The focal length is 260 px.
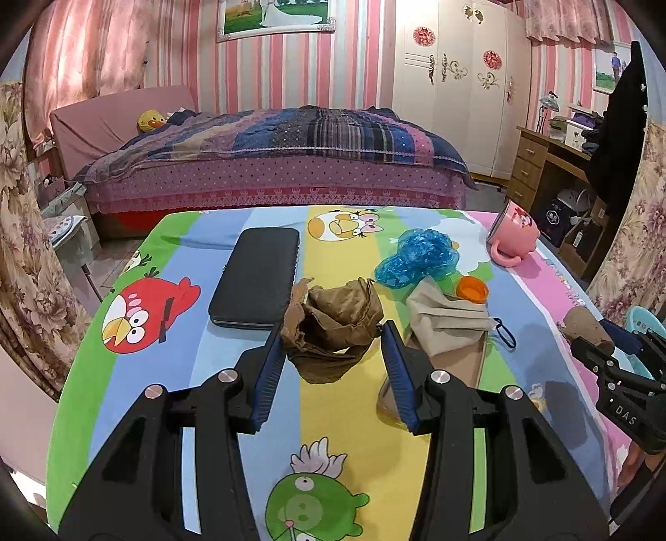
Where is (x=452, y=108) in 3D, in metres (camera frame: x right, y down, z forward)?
(1.132, -1.477, 1.916)

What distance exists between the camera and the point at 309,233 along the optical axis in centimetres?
35.1

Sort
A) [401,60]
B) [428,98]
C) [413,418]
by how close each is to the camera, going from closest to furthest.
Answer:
1. [413,418]
2. [401,60]
3. [428,98]

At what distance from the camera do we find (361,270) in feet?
0.976

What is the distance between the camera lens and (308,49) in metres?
2.043

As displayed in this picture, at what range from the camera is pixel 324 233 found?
0.350 meters

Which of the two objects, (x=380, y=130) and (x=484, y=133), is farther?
(x=484, y=133)

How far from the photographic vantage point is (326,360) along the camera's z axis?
11.0 cm

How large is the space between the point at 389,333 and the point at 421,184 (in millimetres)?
1039

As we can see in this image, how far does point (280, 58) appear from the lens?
2086mm

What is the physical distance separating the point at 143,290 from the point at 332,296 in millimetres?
277

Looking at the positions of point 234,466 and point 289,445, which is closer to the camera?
point 234,466

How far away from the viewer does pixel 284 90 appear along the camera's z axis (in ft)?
7.659

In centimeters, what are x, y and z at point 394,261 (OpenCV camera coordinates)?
(6.5, -0.4, 26.7)

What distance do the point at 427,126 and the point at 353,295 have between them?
2494 mm

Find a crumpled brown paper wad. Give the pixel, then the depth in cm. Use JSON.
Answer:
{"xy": [333, 321], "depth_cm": 10.4}

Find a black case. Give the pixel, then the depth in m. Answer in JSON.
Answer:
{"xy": [258, 277], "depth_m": 0.262}

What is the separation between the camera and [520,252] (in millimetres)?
309

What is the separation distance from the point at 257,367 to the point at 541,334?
11.85 inches

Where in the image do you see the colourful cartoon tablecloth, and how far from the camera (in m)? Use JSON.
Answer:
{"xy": [167, 233], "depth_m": 0.348}
